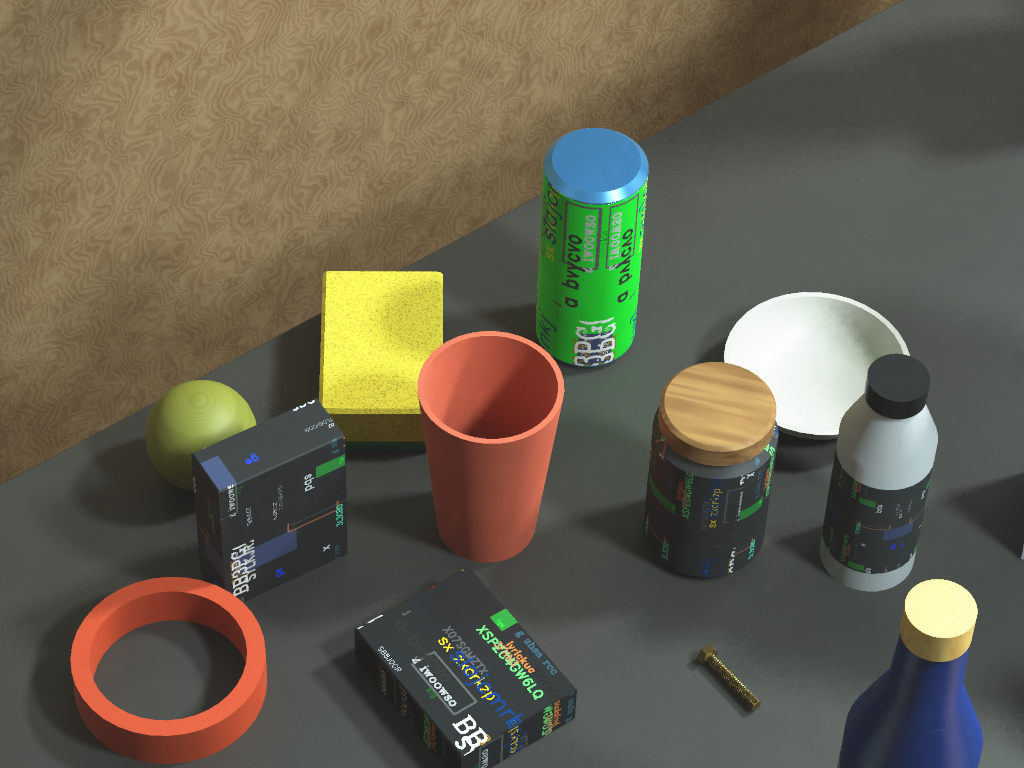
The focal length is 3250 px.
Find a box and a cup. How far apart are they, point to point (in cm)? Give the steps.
Box: pixel (271, 501), depth ≈ 157.3 cm
Cup: pixel (482, 472), depth ≈ 157.2 cm
Difference in the image plane ≈ 10.3 cm
Depth difference = 157.3 − 157.2 = 0.1 cm
Distance = √(difference in the image plane² + depth difference²) = √(10.3² + 0.1²) = 10.3 cm
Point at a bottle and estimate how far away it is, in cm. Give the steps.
Location: (880, 478)
Edge pixels: (833, 463), (929, 481)
Span in pixels = √((929 − 833)² + (481 − 463)²) = 98 px
True span ≈ 4.7 cm
Distance = focal length × true span ÷ span in pixels = 3250 × 4.7 ÷ 98 = 155.9 cm
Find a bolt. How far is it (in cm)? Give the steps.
Location: (727, 676)
Edge pixels: (701, 649), (758, 705)
Span in pixels = √((758 − 701)² + (705 − 649)²) = 80 px
True span ≈ 4.0 cm
Distance = focal length × true span ÷ span in pixels = 3250 × 4.0 ÷ 80 = 162.5 cm
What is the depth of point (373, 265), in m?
2.26
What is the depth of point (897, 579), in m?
1.63
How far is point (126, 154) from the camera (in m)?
2.01
